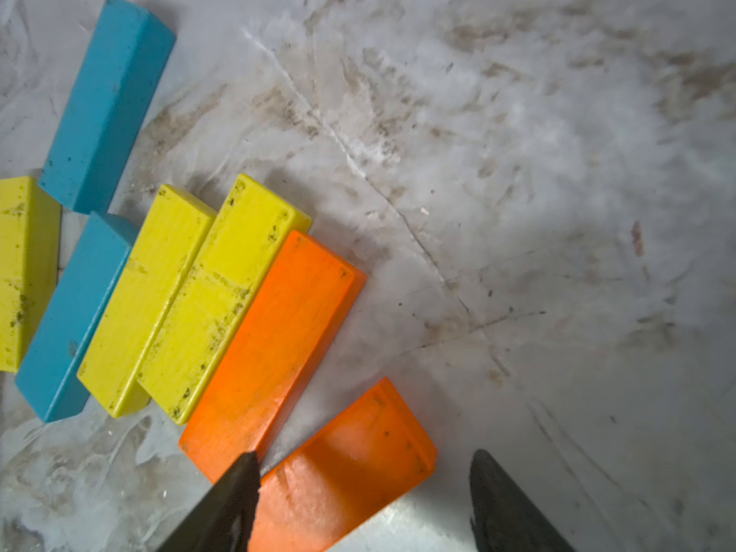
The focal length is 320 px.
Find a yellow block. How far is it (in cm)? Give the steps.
Pixel: (254, 222)
Edge pixels: (151, 396), (276, 197)
Apparent size = sqrt((276 - 151)^2 + (396 - 197)^2) = 235 px
Actual size: about 9.0 cm
Depth = focal length * actual size / apparent size = 320 * 9.0 / 235 = 12.3 cm
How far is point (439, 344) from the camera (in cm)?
10.9
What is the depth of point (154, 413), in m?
0.147
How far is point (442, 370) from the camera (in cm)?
10.8
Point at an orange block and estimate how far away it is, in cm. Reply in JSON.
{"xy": [367, 459], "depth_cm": 10.0}
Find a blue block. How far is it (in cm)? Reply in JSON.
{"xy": [133, 41], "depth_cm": 14.0}
